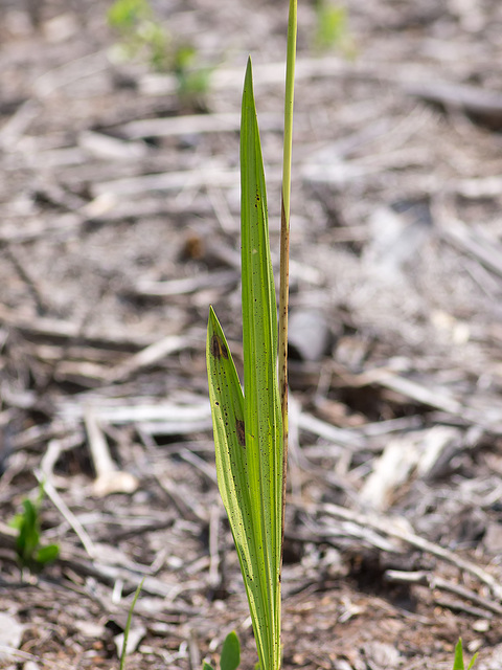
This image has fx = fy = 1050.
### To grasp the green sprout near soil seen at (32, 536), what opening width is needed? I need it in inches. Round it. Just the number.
1

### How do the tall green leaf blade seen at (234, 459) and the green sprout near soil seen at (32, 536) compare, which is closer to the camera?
tall green leaf blade

